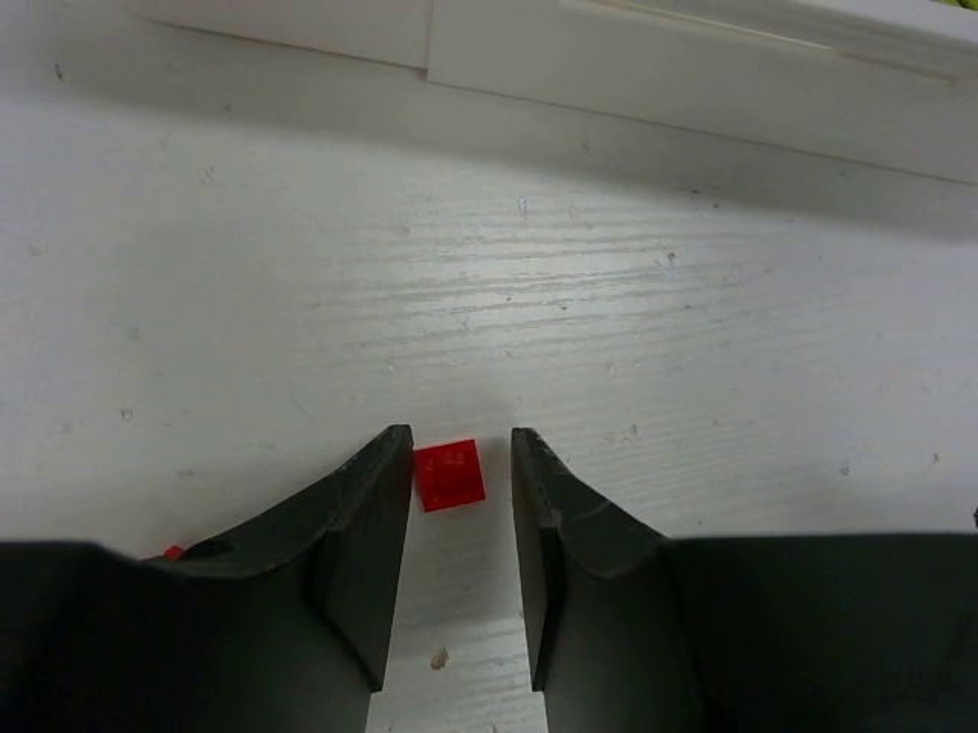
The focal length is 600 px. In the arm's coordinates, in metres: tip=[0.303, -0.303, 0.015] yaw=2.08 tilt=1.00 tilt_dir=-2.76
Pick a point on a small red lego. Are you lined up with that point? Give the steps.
Small red lego: at (446, 469)
Spot straight below the gripper: (466, 439)
Error right in the picture ≈ -0.005 m
Error up in the picture ≈ -0.007 m
Picture right, in the arm's axes = (cos(yaw), sin(yaw)) = (cos(2.08), sin(2.08)) = (-0.487, 0.873)
Picture up, in the arm's axes = (-sin(yaw), cos(yaw)) = (-0.873, -0.487)
Move = error right × picture right + error up × picture up = -0.005 × (-0.487, 0.873) + (-0.007) × (-0.873, -0.487) = (0.009, -0.001) m
Goal = tip + move = (0.303, -0.303) + (0.009, -0.001) = (0.312, -0.304) m
Length of the move = √(0.009² + (-0.001)²) = 0.009 m
Lined up (within 0.02 m)? 0.009 < 0.02, so yes
